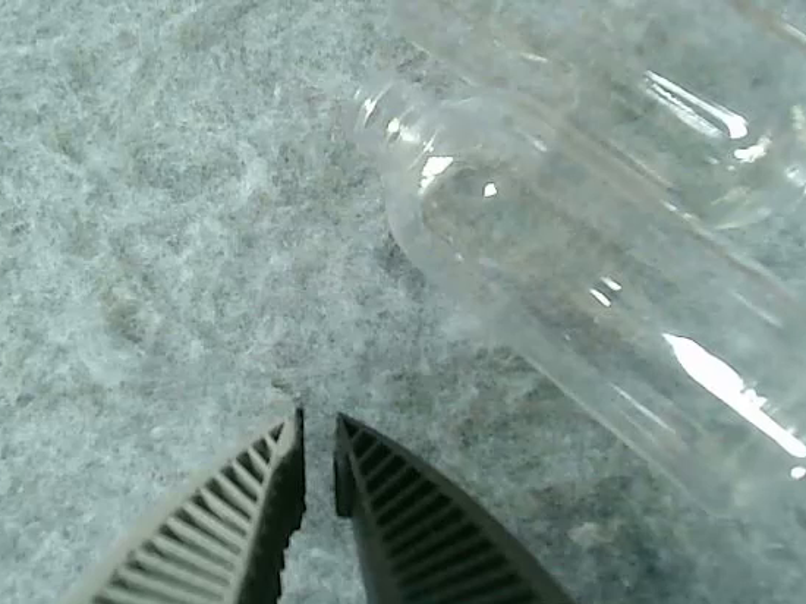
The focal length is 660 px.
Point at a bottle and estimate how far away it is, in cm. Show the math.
Pixel: (674, 340)
Opposite edges: (547, 374), (668, 208)
Apparent span = √((668 - 547)² + (374 - 208)²) = 205 px
Real span ≈ 4.6 cm
Depth = focal length · real span / apparent span = 660 · 4.6 / 205 = 14.8 cm
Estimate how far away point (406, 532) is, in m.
0.097
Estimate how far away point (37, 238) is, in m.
0.167
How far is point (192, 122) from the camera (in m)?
0.167
